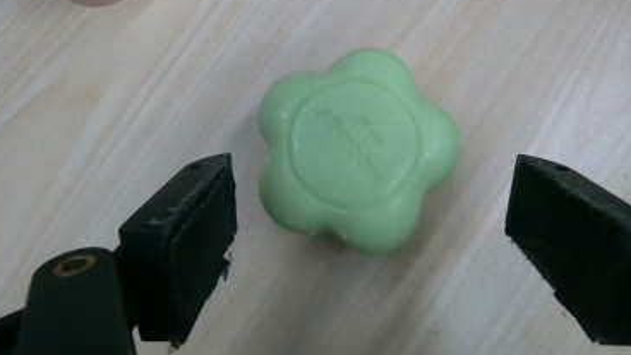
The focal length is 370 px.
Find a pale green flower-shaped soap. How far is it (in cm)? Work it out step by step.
Position in the image: (362, 141)
Opposite edges: (359, 52), (359, 247)
Span in pixels = 247 - 52 = 195 px
Actual span: about 5.9 cm
Distance from the camera = focal length * actual span / span in pixels = 370 * 5.9 / 195 = 11.2 cm
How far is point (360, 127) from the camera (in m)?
0.109
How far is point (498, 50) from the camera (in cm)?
14.8
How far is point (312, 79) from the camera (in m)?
0.114
